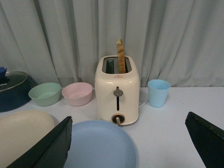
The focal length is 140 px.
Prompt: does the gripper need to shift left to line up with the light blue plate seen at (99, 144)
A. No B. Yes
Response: B

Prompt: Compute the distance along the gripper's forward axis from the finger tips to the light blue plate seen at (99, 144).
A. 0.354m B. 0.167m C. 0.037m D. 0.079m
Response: B

